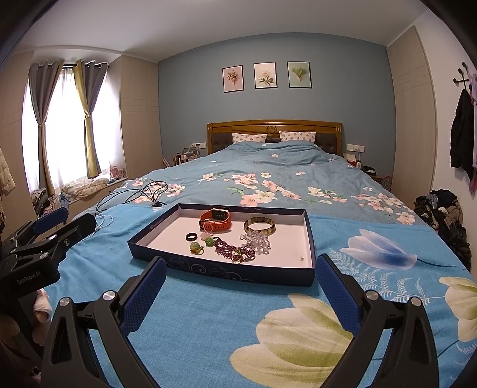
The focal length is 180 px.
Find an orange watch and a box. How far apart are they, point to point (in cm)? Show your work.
Orange watch: at (216, 216), depth: about 40.7 cm
Box: at (181, 223), depth: about 40.2 cm
Difference across the image: about 8.2 cm
Depth difference = 40.7 - 40.2 = 0.5 cm
Total distance = sqrt(difference across the image^2 + depth difference^2) = sqrt(8.2^2 + 0.5^2) = 8.2 cm
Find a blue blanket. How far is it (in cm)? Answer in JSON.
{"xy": [207, 332], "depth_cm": 16.1}
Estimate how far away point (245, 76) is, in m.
2.020
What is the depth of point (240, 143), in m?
2.088
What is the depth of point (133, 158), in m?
2.284
